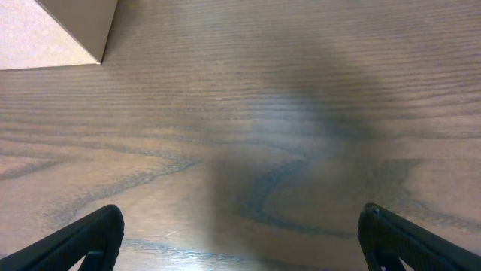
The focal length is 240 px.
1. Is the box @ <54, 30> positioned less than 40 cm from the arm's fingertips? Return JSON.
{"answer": true}
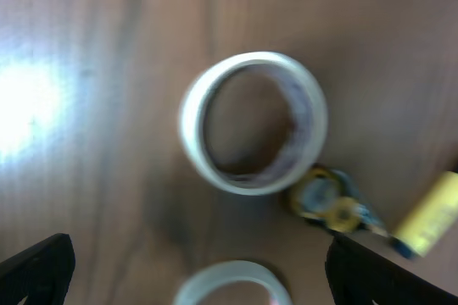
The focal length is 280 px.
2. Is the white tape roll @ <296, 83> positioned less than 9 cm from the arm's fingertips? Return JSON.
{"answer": false}
